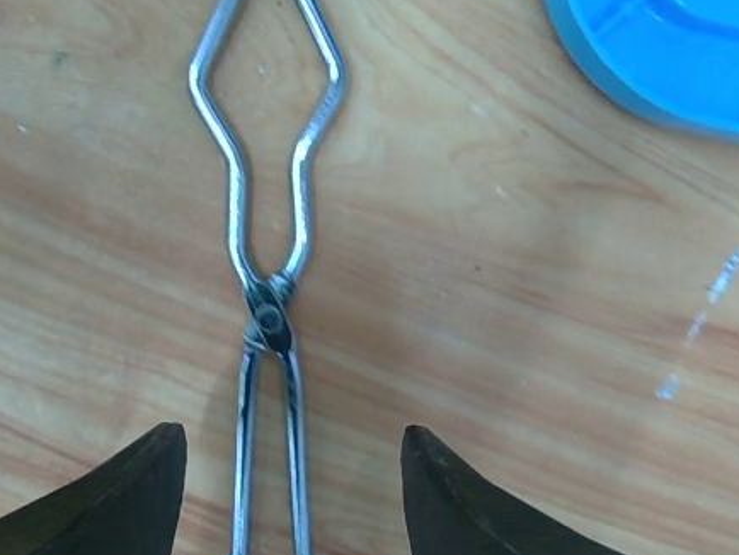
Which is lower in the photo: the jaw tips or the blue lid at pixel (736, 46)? In the photo, the jaw tips appear lower than the blue lid at pixel (736, 46).
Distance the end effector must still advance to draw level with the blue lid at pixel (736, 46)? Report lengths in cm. The blue lid at pixel (736, 46) is 6.9cm ahead.
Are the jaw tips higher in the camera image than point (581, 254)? No.
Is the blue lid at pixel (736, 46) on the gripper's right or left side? Going by the photo, right.
